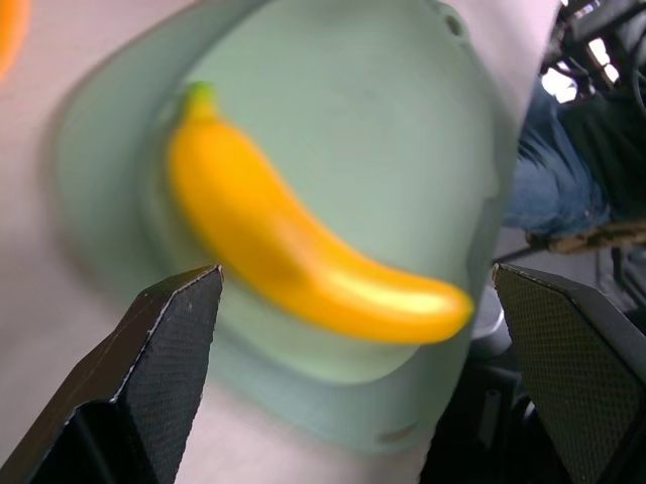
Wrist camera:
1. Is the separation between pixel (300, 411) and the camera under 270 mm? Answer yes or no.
Yes
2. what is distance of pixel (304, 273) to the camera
Its depth is about 143 mm.
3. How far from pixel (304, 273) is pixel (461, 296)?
Close to 82 mm.
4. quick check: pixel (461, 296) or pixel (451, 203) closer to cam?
I'd say pixel (461, 296).
